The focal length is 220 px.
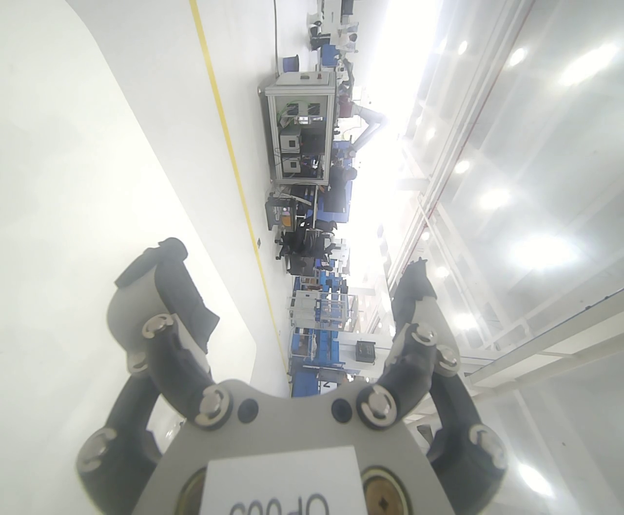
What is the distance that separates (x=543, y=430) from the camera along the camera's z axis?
394.0cm

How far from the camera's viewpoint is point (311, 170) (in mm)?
3392

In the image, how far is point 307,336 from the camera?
6322 millimetres

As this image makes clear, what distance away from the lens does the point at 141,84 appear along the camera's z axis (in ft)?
3.52

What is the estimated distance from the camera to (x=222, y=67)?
1.79m

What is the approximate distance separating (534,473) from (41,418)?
21.501 feet

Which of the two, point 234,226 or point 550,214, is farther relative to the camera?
point 550,214

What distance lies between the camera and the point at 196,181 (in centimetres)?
156.9

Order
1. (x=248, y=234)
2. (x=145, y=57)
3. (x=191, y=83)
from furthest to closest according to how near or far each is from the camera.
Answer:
(x=248, y=234), (x=191, y=83), (x=145, y=57)

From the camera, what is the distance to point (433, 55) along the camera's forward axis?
18.891 feet

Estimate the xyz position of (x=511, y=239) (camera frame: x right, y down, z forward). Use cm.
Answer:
(471.8, -36.5, 486.4)

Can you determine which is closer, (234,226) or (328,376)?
(234,226)

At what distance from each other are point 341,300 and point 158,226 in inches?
255.24

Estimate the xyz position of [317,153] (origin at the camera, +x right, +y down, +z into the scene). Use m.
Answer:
(0.259, -1.528, 3.234)

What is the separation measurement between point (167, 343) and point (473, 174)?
7.73m

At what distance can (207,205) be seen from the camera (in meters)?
1.72

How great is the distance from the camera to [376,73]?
18.466 feet

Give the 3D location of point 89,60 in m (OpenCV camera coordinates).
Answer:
(-0.221, -0.205, 0.229)

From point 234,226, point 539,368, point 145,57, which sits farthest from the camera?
point 539,368

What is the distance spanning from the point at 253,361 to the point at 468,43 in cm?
870.8

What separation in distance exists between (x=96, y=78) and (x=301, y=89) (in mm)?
3001

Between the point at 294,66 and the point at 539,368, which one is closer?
the point at 294,66

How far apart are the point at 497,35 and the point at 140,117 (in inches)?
301.42
